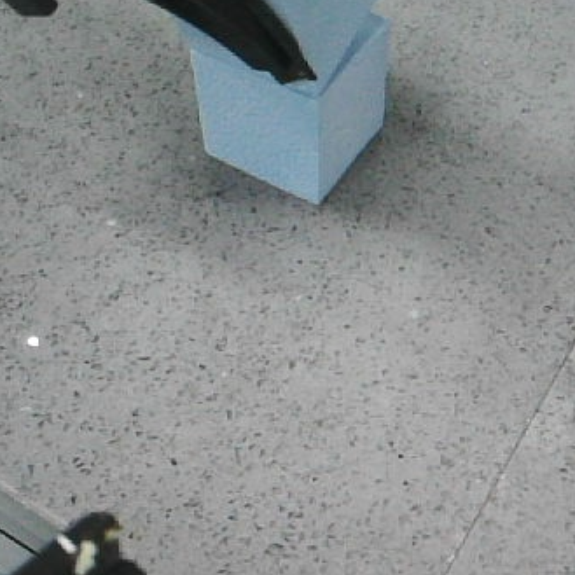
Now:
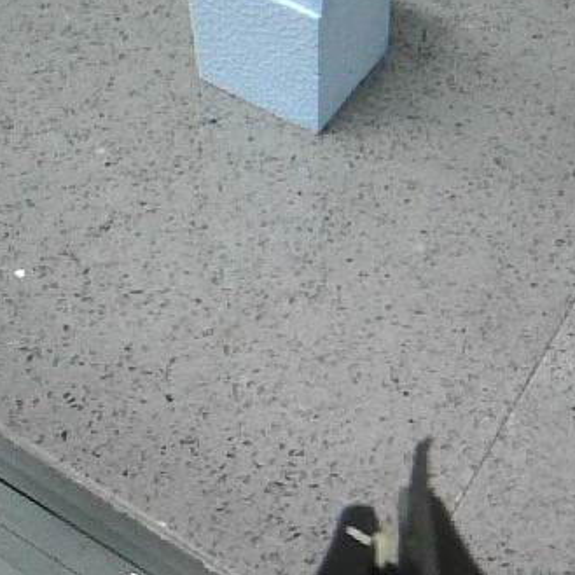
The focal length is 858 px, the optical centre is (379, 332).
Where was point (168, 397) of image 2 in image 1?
[173, 461]
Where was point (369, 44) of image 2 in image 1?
[366, 120]
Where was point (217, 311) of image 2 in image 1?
[220, 377]
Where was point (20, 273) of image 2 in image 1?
[32, 341]
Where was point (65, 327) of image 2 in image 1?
[75, 393]
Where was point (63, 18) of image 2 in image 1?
[76, 95]
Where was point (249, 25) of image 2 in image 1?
[252, 106]
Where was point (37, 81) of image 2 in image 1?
[51, 156]
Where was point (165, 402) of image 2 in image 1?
[169, 466]
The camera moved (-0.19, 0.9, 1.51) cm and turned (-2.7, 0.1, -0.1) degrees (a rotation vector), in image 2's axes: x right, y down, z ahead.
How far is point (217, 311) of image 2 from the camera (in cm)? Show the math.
Match in image 1: (220, 377)
Lens distortion: small
With the camera's turn undone = (220, 377) rotated by (2.7, -0.1, 0.1) degrees = (219, 336)
Parallax in y = 336 - 311 = 25 px
Pixels from centre = 336 - 332 = 4 px
Depth = (focal length × move down - pixels from centre × move ahead) / parallax = (858 × 0.9 - 4 × 1.51) / 25 = (772.2 - 6.04) / 25 = 766.16 / 25 = 30.6 cm
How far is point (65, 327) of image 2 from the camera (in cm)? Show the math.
Match in image 1: (75, 393)
Lens distortion: small
With the camera's turn undone = (75, 393) rotated by (2.7, -0.1, 0.1) degrees = (74, 352)
Parallax in y = 352 - 327 = 25 px
Pixels from centre = 352 - 332 = 20 px
Depth = (focal length × move down - pixels from centre × move ahead) / parallax = (858 × 0.9 - 20 × 1.51) / 25 = (772.2 - 30.2) / 25 = 742 / 25 = 29.7 cm
